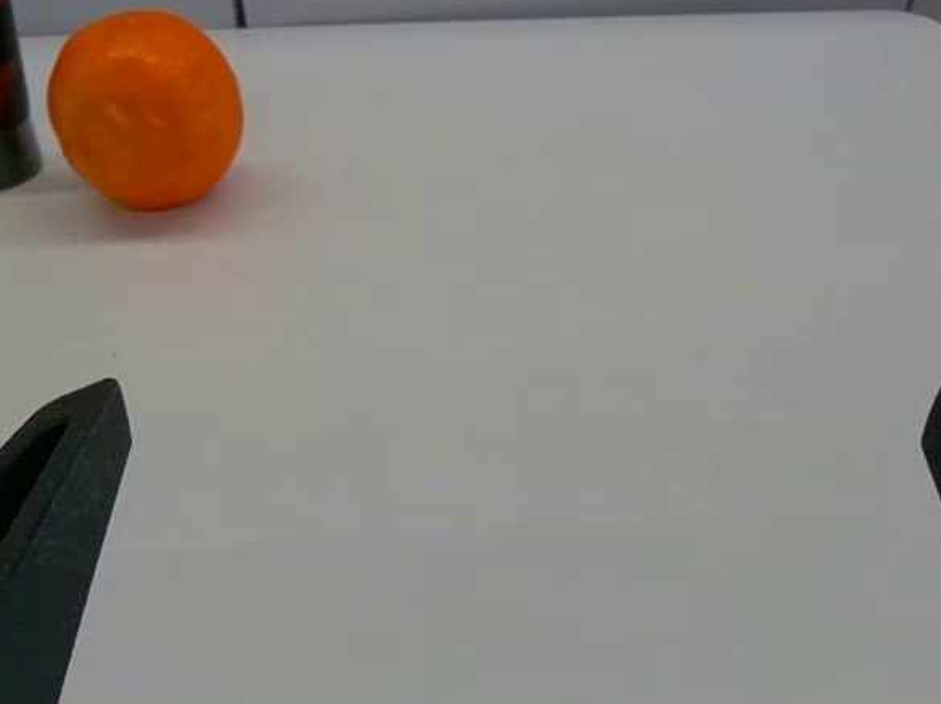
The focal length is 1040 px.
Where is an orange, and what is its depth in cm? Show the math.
Location: (142, 92)
Edge pixels: (114, 15), (178, 204)
Size in the image = √((178 - 114)² + (204 - 15)²) = 200 px
True size ≈ 7.3 cm
Distance = focal length × true size / size in the image = 1040 × 7.3 / 200 = 38.0 cm
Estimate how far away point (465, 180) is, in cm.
45.0
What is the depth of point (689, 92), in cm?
52.1
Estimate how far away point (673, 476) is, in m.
0.296
